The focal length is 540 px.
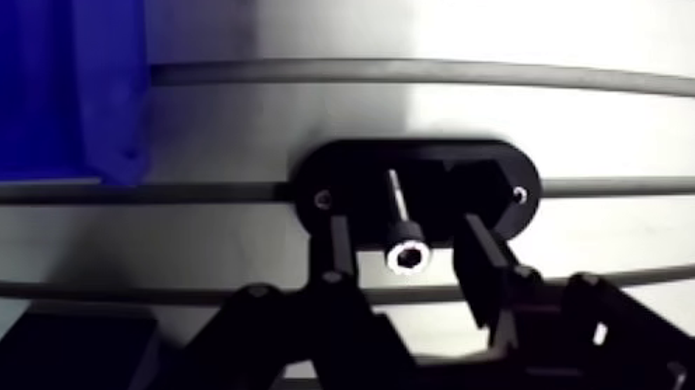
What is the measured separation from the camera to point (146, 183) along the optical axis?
0.729ft

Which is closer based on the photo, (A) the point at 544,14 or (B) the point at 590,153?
(A) the point at 544,14

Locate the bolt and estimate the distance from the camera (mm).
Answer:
(404, 251), 179 mm

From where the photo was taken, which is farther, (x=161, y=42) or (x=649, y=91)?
(x=649, y=91)

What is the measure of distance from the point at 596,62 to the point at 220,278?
19.2 centimetres

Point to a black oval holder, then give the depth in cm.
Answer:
[351,169], 21.3 cm

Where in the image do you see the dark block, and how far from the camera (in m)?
(56, 364), 0.196 m

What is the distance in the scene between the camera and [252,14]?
0.651ft

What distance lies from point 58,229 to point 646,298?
0.982 feet

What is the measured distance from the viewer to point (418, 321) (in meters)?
0.247

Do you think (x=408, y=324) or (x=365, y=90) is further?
(x=408, y=324)

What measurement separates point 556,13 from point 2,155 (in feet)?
0.767

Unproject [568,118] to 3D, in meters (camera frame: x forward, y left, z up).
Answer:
(0.222, -0.098, 0.033)

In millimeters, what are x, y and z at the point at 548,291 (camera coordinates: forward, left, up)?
(133, -53, -25)

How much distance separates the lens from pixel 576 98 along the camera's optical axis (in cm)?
21.9

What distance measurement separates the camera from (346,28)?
0.666 feet

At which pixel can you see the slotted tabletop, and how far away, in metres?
(492, 112), 0.219 metres

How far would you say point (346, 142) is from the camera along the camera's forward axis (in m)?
0.216

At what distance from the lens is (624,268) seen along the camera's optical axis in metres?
0.249

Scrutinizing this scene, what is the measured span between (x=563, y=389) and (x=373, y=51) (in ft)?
0.504

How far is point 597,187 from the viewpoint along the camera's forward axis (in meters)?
0.240
